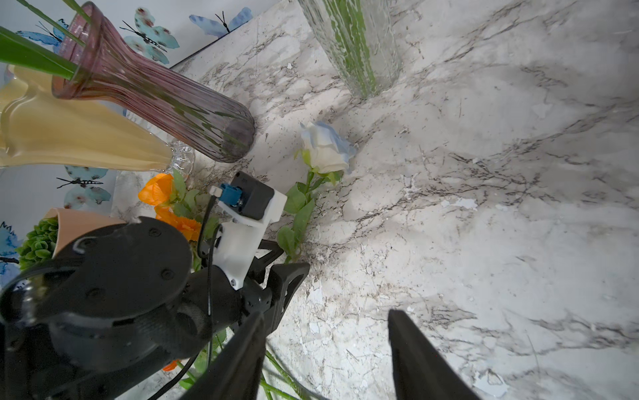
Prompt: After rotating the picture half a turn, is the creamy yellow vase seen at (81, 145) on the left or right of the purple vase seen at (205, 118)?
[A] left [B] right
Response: [B]

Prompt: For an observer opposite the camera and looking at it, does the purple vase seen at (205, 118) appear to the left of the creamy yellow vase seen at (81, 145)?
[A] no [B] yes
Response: [B]

